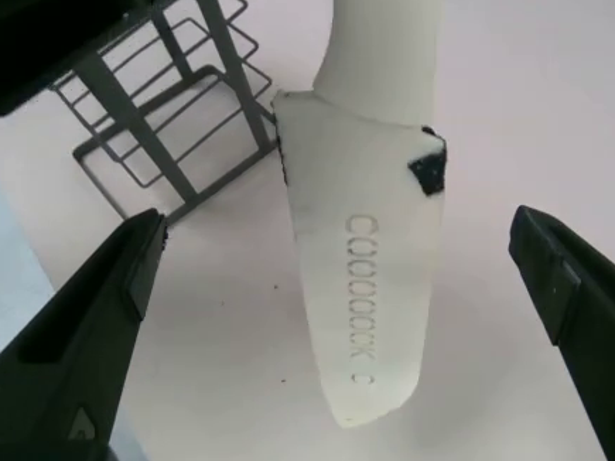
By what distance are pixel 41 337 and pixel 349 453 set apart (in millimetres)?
224

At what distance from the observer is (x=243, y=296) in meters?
0.31

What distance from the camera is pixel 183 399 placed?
0.29 meters

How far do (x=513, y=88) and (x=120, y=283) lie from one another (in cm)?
34.4

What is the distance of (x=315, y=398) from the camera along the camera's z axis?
0.28 metres

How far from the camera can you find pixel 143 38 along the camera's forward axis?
431mm

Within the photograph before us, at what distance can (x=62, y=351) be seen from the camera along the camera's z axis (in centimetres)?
8.1

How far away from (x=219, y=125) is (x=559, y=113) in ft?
0.84

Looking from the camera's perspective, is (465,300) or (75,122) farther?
(75,122)

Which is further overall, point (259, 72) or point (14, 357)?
point (259, 72)

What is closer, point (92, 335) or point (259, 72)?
point (92, 335)

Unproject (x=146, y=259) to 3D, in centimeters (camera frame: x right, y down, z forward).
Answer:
(-3.7, 0.7, 10.6)

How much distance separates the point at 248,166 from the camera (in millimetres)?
353

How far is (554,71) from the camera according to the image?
35.2 cm

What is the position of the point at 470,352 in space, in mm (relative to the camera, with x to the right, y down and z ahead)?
(98, 74, 276)

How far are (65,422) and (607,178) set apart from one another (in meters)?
0.34

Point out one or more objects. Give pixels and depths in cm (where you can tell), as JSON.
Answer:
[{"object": "blade", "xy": [368, 303]}, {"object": "rack", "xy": [163, 112], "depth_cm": 38.6}]

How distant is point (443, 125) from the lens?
346 mm
